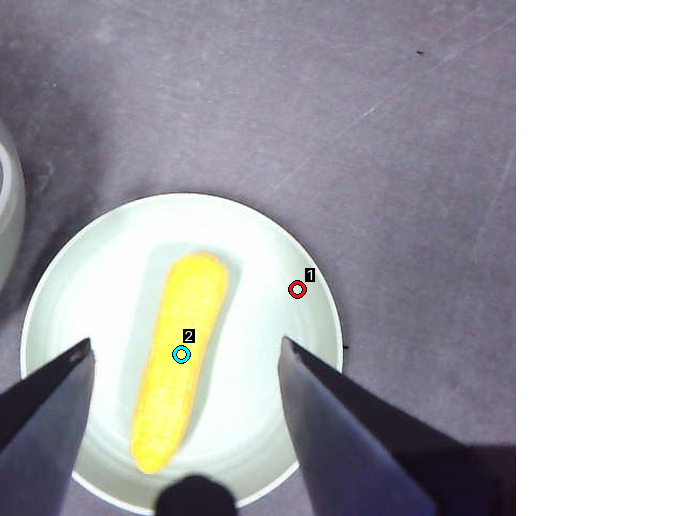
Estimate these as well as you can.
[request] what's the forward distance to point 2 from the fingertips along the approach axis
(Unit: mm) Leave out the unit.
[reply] 131
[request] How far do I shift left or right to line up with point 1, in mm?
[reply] right 73
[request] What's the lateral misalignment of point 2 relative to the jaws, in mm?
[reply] left 4
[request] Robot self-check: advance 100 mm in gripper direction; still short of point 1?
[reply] yes
